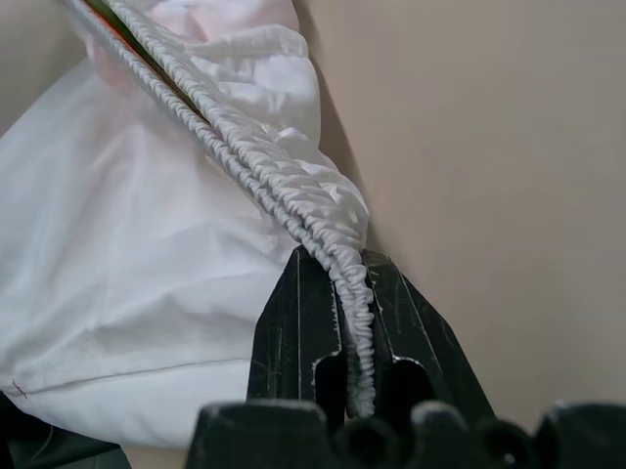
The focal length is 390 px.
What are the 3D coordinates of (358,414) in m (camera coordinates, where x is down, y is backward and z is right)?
(0.030, -0.064, 0.008)

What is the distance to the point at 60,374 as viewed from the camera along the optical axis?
0.152 metres

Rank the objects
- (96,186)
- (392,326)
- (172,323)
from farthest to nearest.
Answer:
1. (96,186)
2. (172,323)
3. (392,326)

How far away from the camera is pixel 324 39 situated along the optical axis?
0.734 ft

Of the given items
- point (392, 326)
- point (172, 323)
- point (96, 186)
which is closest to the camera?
point (392, 326)

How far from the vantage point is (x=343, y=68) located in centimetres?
20.9

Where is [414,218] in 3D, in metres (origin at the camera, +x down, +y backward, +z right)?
(-0.007, -0.165, 0.045)

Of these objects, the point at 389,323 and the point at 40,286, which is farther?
the point at 40,286

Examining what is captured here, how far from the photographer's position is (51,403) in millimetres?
150

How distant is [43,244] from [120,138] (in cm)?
6.6

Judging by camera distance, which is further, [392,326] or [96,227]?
[96,227]

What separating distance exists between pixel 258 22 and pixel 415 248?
13.3 cm

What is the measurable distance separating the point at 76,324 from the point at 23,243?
0.216 ft

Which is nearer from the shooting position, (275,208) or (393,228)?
(275,208)

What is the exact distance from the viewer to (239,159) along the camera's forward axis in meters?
0.084

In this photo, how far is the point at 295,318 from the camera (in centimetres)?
6.4

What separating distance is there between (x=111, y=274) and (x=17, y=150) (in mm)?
122

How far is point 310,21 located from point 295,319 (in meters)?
0.222

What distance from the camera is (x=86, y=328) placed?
152mm

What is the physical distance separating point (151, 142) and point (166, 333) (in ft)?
0.333

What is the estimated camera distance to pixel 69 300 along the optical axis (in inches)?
6.39

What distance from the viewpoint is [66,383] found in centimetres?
15.1

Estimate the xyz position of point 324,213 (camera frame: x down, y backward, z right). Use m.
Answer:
(-0.004, -0.076, 0.003)
